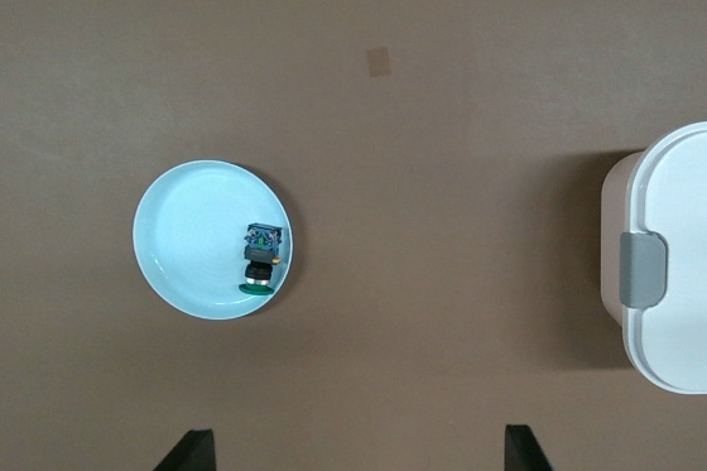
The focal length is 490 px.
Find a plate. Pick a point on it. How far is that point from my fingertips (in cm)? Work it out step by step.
Where the fingertips would meet: pixel (363, 435), depth ≈ 16.4 cm
Plate: pixel (195, 212), depth ≈ 56.5 cm
Ahead = object depth − fingertip depth = 56.5 − 16.4 = 40.1 cm
Right of the fingertips ≈ -22.0 cm
Down from the fingertips ≈ -10.6 cm
Straight-line distance = √(ahead² + right² + down²) = √(40.1² + (-22.0)² + (-10.6)²) = 47.0 cm
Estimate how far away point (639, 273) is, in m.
0.408
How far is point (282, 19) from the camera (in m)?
0.529
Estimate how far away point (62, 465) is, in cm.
63.0
